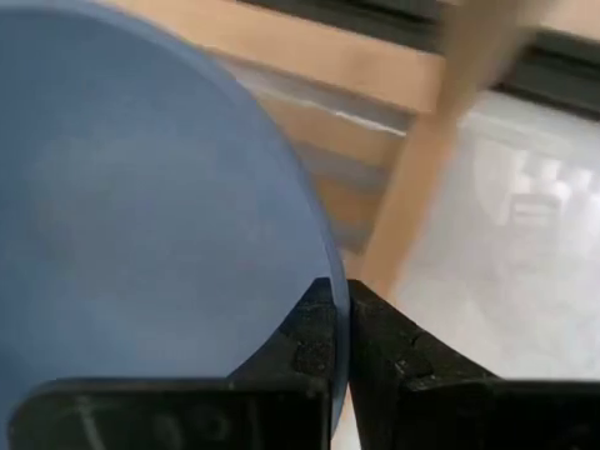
> How far off is point (398, 140) from whoever took this picture in metres?
About 0.162 meters from the camera.
> What is the range offset of point (580, 45) behind point (259, 219) in metres?
Point (580, 45) sits 0.026 meters further back.
> Quick one: depth of point (588, 158) in metres?
I'd estimate 0.150 meters.
> Tell me the distance from the viewpoint to point (89, 146). (in metres)
0.118 meters.
> At what distance from the camera does point (150, 204) appear in metres?
It's 0.124 meters away.
> From where this photo was taken, how far away is point (130, 139) in metres?
Close to 0.114 meters.
> How much is the distance from point (130, 139) to point (150, 204) in metres?
It's about 0.020 meters.
